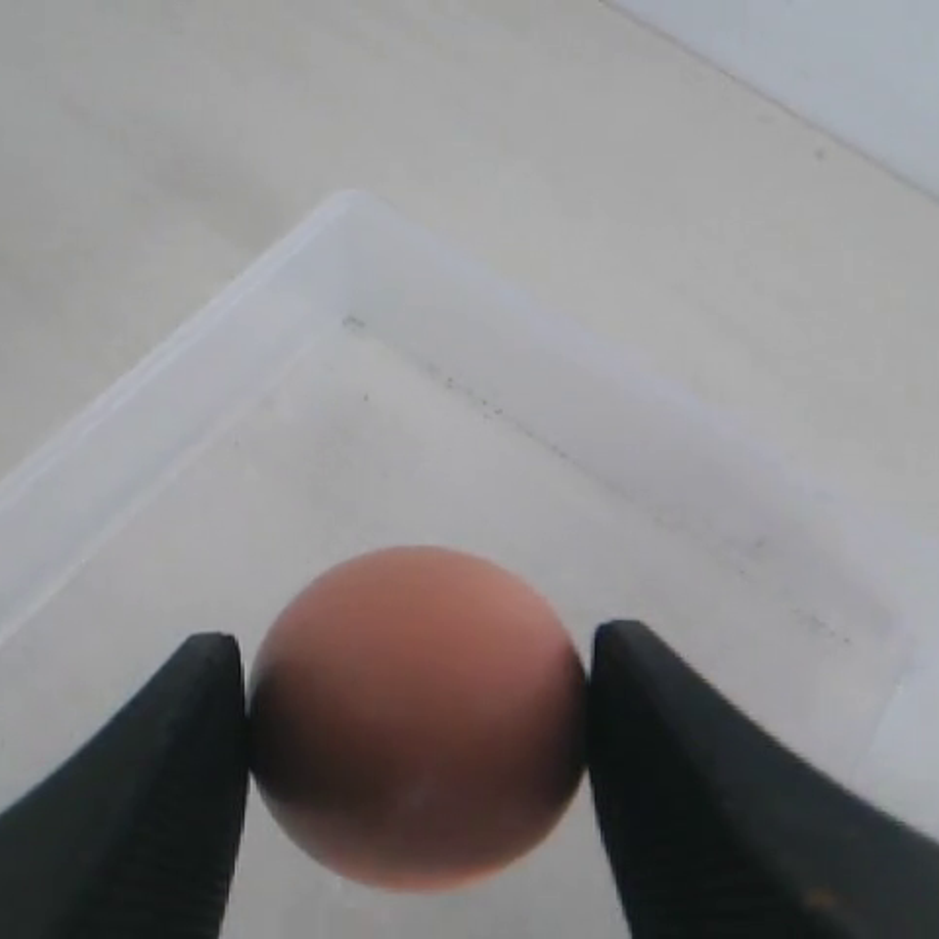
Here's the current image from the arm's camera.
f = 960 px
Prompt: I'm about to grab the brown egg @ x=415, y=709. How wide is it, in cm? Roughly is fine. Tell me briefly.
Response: A gripper closing on the brown egg @ x=415, y=709 needs an opening of about 4 cm.

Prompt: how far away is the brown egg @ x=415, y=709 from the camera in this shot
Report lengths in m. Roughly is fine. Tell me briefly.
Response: In this image, the depth of the brown egg @ x=415, y=709 is roughly 0.10 m.

